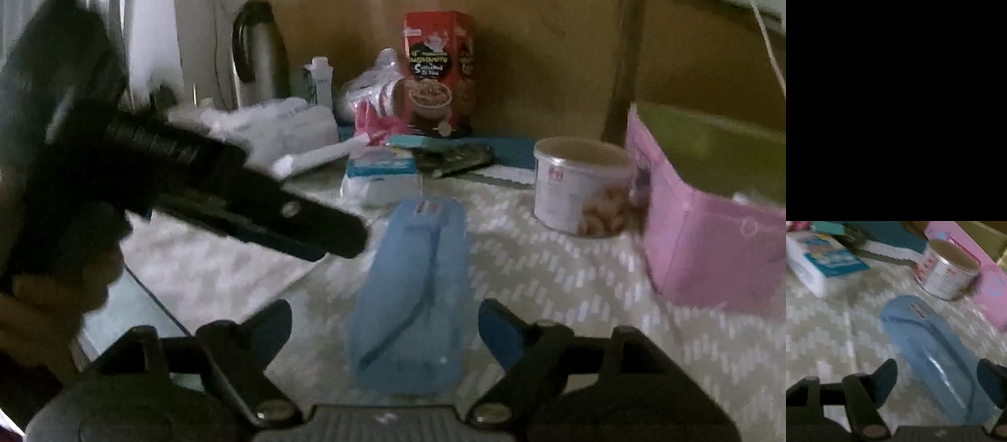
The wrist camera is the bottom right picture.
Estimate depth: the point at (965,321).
11.3 in
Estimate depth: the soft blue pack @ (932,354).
7.2 in
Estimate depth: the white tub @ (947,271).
10.9 in
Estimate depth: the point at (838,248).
9.0 in
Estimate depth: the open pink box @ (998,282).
11.6 in
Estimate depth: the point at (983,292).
12.7 in
